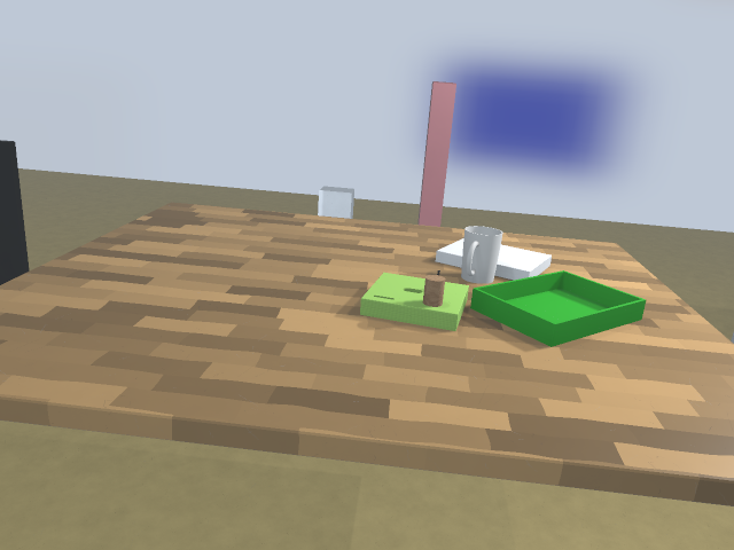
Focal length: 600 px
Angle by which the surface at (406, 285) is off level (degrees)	3
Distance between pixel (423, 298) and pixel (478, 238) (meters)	0.235
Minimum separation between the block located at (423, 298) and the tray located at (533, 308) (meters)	0.010
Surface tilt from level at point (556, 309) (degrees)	0
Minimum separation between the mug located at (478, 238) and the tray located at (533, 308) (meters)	0.075
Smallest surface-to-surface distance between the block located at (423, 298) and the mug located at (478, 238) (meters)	0.063
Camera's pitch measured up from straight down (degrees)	72
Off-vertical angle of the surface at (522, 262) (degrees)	90
